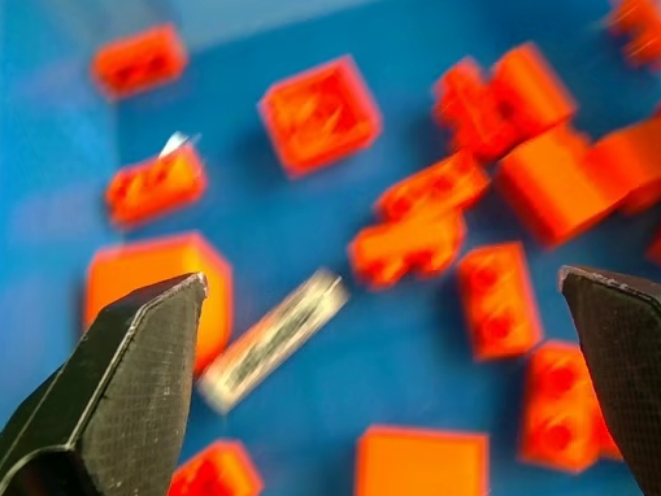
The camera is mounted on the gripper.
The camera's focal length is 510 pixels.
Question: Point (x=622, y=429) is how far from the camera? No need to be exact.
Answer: 0.08 m

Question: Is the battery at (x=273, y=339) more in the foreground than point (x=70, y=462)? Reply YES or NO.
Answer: NO

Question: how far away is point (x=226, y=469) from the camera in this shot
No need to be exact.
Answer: 0.14 m

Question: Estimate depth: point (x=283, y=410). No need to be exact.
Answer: 0.16 m

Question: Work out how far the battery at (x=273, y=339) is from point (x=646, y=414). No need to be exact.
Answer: 0.11 m

